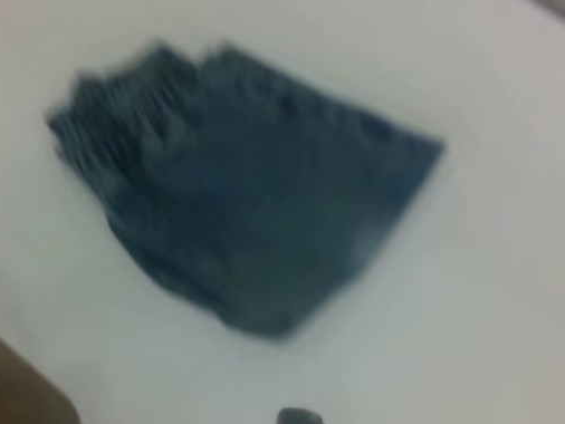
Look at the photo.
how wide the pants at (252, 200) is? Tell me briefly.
Looks like 30.0 cm.
